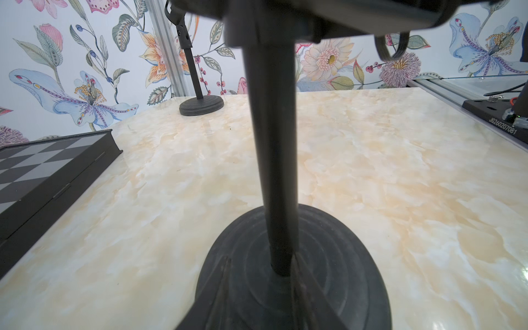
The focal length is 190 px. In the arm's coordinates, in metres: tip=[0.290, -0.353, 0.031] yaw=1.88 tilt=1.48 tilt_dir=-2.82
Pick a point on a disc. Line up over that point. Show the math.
Disc: at (367, 310)
Going straight down, the gripper lands at: (264, 281)
Error right in the picture ≈ 0.052 m
Error up in the picture ≈ -0.012 m
Picture right, in the arm's axes = (cos(yaw), sin(yaw)) = (cos(1.88), sin(1.88)) = (-0.304, 0.953)
Picture up, in the arm's axes = (-sin(yaw), cos(yaw)) = (-0.953, -0.304)
Move = error right * picture right + error up * picture up = 0.052 * (-0.304, 0.953) + (-0.012) * (-0.953, -0.304) = (-0.004, 0.053) m
Goal = tip + move = (0.290, -0.353) + (-0.004, 0.053) = (0.286, -0.300) m
Length of the move = sqrt((-0.004)^2 + 0.053^2) = 0.053 m
Already lined up (within 0.02 m)? 0.053 >= 0.02, so no
